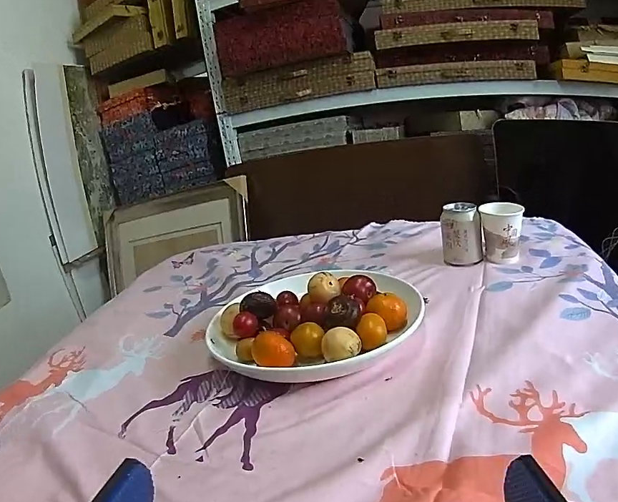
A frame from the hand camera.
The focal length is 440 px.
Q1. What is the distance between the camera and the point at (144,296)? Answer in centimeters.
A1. Around 78.0 centimeters.

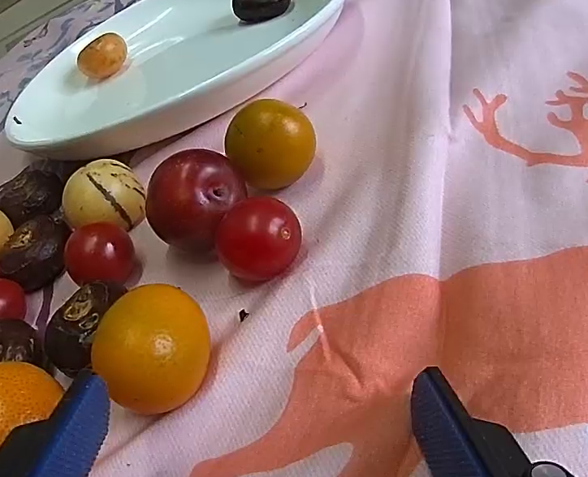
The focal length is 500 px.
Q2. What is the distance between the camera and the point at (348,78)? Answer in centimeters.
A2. Around 26.1 centimeters.

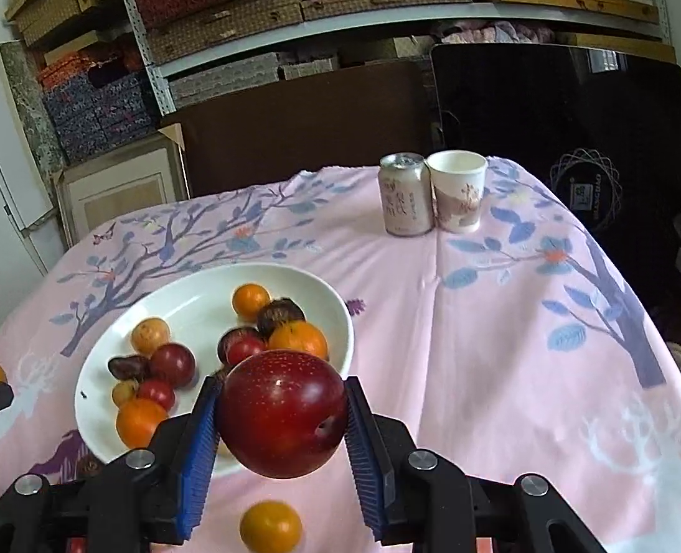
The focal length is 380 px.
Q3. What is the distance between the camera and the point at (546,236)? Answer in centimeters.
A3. Around 39.9 centimeters.

